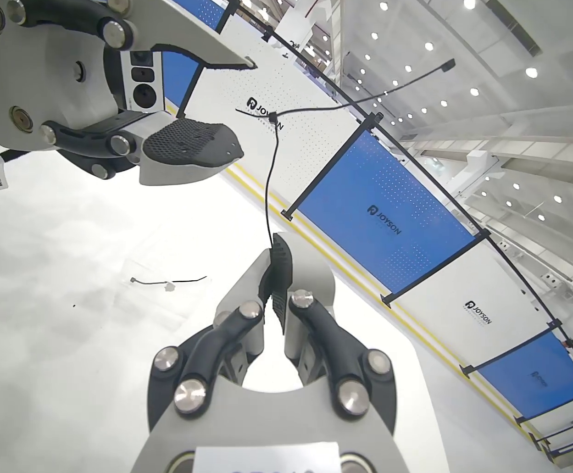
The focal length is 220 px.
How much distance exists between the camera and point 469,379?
96.47 inches

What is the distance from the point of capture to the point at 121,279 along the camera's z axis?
0.240 metres

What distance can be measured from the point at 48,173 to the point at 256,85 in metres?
2.042

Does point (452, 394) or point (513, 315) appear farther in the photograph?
point (513, 315)

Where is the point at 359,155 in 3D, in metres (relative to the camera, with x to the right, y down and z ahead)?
(0.632, -0.691, 1.935)

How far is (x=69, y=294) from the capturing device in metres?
0.197

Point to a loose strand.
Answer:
[169,283]

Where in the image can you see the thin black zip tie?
(269, 177)

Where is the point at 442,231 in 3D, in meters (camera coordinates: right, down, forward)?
(1.432, -0.030, 2.022)

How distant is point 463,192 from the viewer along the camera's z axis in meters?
4.272

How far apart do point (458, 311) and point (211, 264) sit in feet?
9.306

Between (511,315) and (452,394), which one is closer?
(452,394)

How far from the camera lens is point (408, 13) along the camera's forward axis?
3.342 m

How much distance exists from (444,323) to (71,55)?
10.175ft

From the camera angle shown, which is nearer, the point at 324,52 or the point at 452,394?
the point at 452,394

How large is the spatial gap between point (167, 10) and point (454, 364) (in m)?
3.358

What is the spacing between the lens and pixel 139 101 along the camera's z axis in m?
0.167

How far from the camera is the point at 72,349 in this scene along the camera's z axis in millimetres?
173

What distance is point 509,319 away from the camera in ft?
7.107

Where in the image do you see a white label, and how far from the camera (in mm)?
(268, 460), 46 mm
